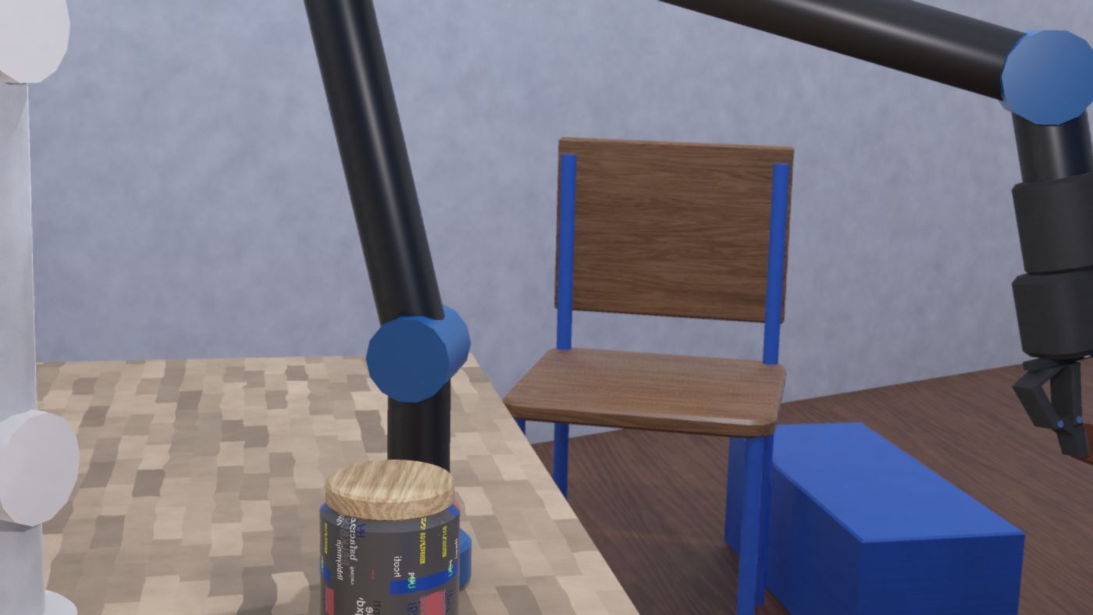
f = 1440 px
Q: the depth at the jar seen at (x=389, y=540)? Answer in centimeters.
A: 86.8 centimeters
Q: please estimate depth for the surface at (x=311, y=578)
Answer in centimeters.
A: 110.6 centimeters
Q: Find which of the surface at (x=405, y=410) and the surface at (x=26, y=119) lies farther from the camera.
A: the surface at (x=405, y=410)
